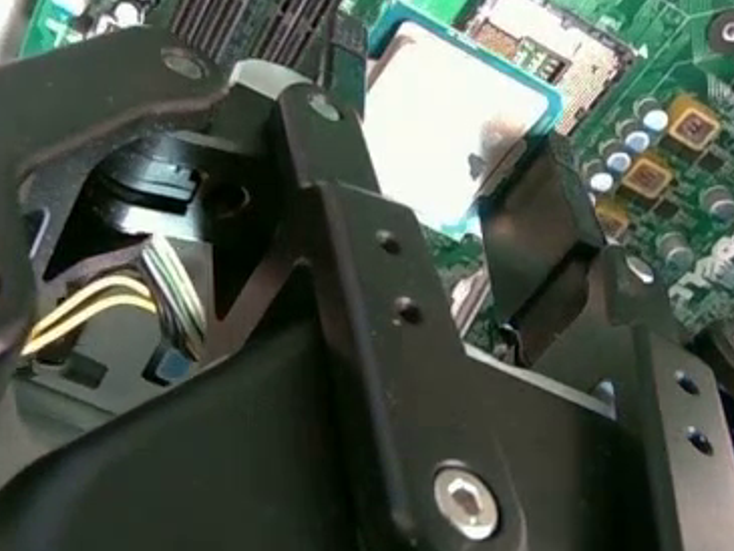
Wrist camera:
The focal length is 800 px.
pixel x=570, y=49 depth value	19 centimeters
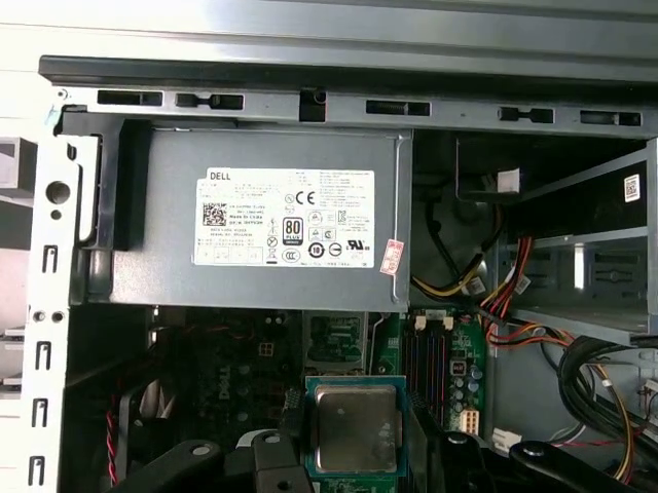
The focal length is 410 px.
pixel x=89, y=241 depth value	16 centimeters
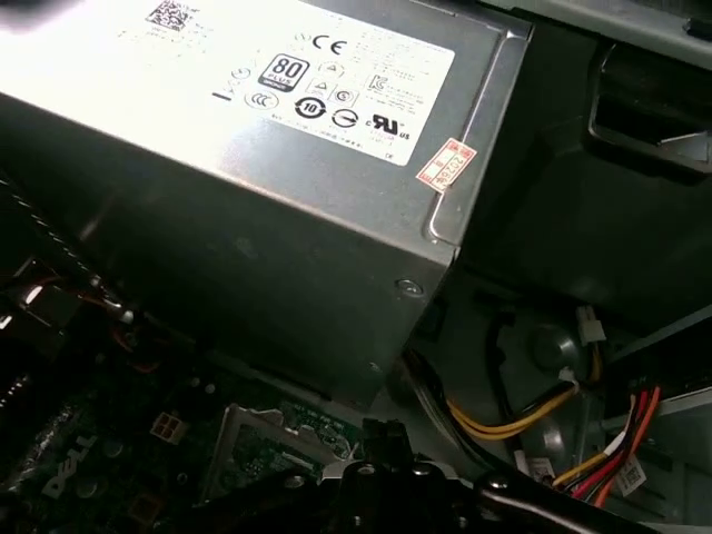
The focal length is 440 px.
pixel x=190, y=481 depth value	19 centimeters
